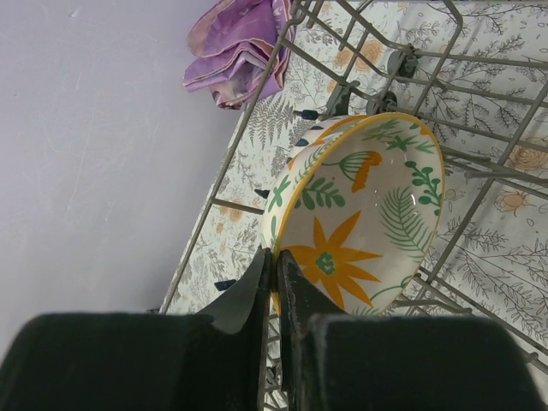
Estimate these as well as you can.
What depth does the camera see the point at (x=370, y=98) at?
~33.3 cm
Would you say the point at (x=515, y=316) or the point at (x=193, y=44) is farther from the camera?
the point at (x=193, y=44)
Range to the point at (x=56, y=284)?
~64.9 cm
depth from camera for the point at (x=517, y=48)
~28.0 cm
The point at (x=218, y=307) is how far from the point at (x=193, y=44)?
~54.2 cm
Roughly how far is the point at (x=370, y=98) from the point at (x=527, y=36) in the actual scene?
~13.3 cm
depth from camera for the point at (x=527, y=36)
~27.7 cm
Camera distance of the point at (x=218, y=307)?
~8.0 cm
